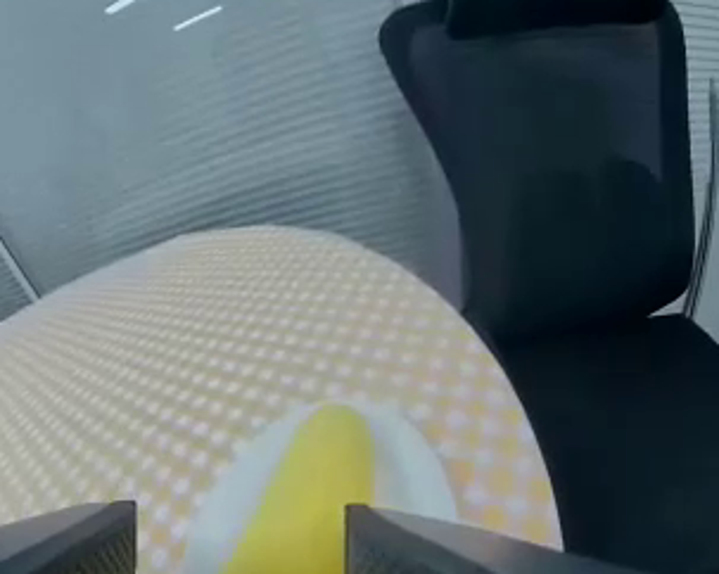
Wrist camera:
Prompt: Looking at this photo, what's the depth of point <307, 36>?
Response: ~58.1 centimeters.

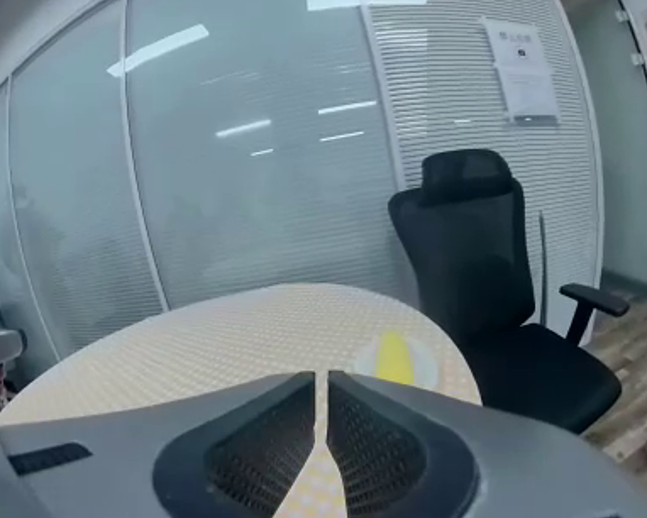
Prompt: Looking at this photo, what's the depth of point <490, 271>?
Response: ~80.9 centimeters.

